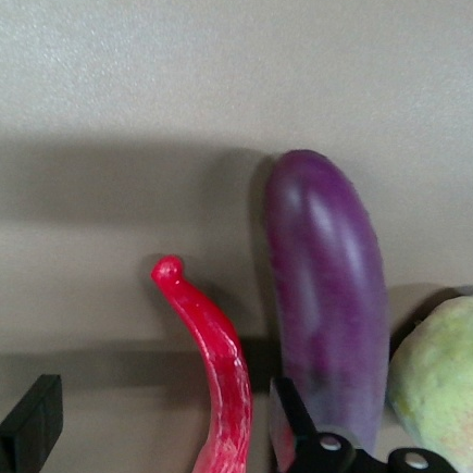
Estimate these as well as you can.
gripper aperture needed for the long glossy purple eggplant? (Unit: m) -> Roughly 0.038 m.
I'm trying to tell which is farther from the camera, the long glossy purple eggplant or the chili pepper at (x=222, y=461). -> The chili pepper.
Check the length of the long glossy purple eggplant. (Unit: m) -> Roughly 0.103 m.
